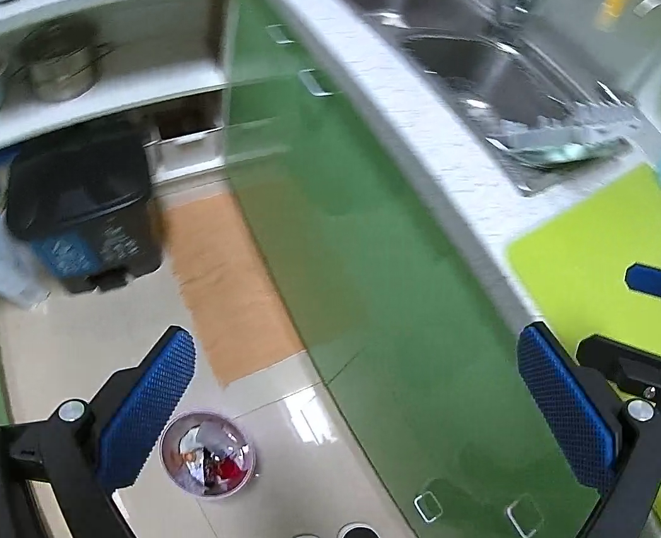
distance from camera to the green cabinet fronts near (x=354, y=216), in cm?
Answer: About 56.6 cm from the camera.
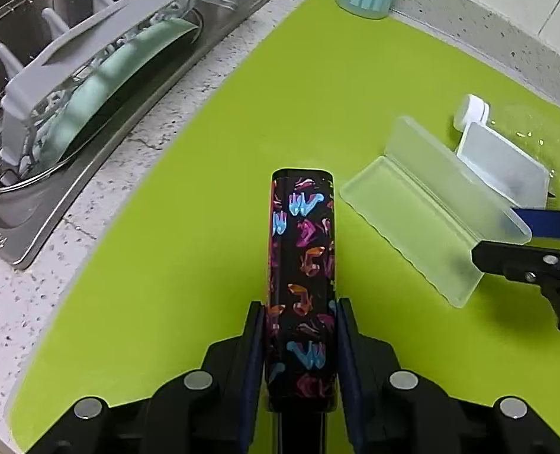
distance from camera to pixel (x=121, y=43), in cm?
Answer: About 19.7 cm from the camera.
